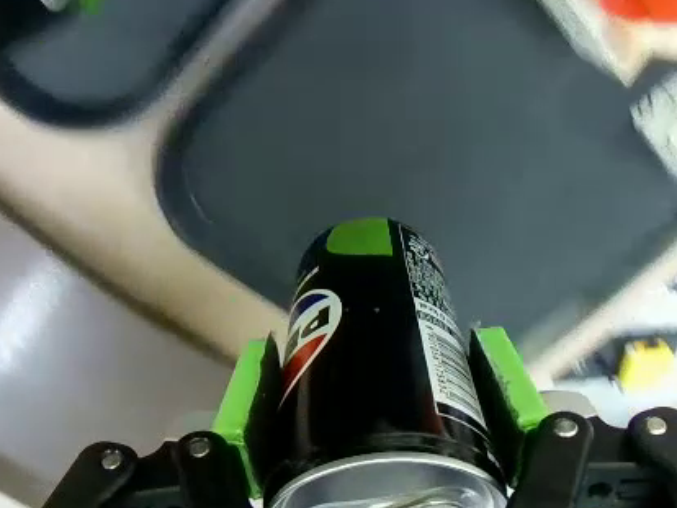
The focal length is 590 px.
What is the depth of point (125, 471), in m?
0.090
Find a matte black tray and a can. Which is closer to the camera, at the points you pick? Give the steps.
Matte black tray: at (411, 90), depth: about 28.1 cm
Can: at (386, 472), depth: about 9.4 cm
Depths: 9.4 < 28.1
Closer: can
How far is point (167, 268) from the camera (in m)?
0.316
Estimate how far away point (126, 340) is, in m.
0.335
